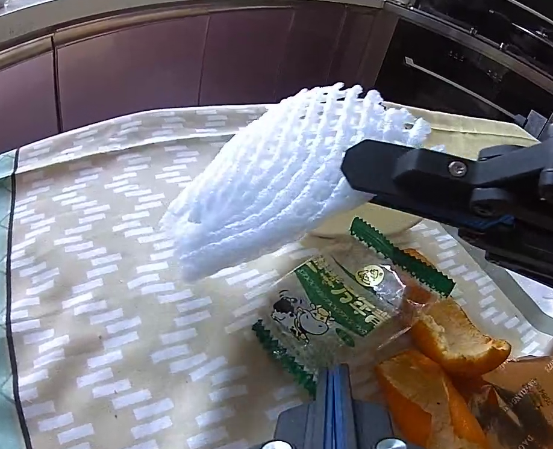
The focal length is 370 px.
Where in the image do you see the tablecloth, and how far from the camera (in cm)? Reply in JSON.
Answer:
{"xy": [85, 279], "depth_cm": 16.2}

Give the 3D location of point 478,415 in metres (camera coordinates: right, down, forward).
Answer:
(0.086, 0.081, 0.128)

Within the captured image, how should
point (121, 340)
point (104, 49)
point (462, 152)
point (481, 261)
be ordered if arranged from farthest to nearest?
point (104, 49), point (462, 152), point (481, 261), point (121, 340)

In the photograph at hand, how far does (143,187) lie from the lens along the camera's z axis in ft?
0.721

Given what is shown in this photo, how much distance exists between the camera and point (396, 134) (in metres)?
0.148

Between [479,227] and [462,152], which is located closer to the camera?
[479,227]

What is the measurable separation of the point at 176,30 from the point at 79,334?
633mm

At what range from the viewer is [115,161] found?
23.4 cm

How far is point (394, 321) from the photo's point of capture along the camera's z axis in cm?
15.0

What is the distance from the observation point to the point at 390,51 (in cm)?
142.1

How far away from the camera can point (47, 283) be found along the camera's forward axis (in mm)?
156

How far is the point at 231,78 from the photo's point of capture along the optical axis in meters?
0.837

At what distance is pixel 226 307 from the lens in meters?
0.163

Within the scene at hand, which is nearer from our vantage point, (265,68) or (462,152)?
(462,152)

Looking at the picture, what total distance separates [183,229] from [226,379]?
0.207ft

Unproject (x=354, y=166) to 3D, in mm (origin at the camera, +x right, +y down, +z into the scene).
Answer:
(26, -20, 124)

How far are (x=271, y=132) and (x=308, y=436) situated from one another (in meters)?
0.124

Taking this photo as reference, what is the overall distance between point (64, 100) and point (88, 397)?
1.707 feet
